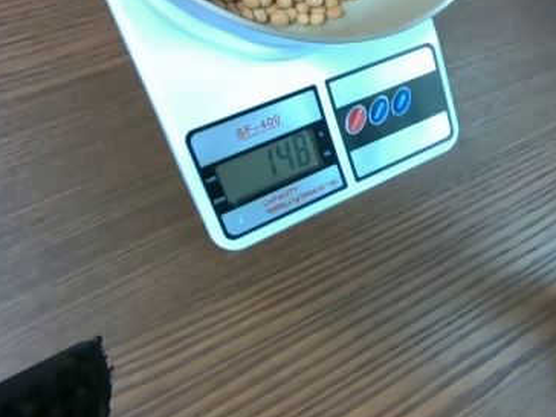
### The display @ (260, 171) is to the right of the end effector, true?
no

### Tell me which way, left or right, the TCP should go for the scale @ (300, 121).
left

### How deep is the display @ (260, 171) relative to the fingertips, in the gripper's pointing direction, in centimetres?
15.0 cm

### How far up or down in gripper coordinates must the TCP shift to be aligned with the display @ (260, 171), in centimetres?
2.3 cm down

